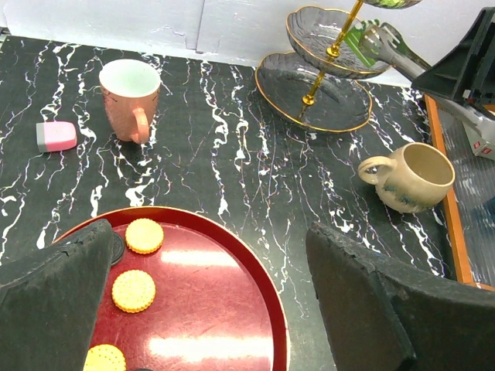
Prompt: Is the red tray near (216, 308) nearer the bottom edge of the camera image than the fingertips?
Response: yes

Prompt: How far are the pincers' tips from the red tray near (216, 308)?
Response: 27.8 cm

